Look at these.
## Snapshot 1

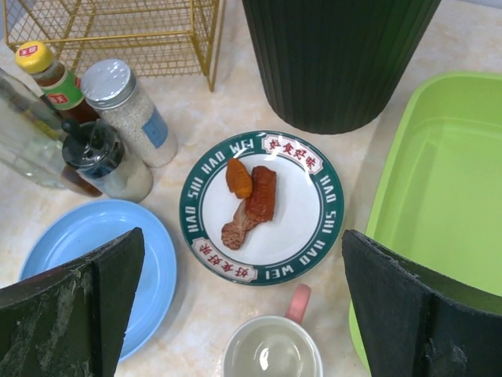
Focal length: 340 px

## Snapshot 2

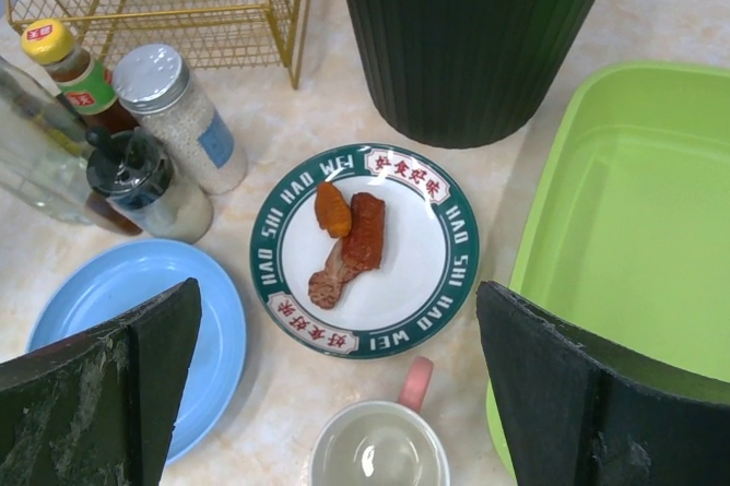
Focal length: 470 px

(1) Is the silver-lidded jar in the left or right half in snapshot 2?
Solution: Left.
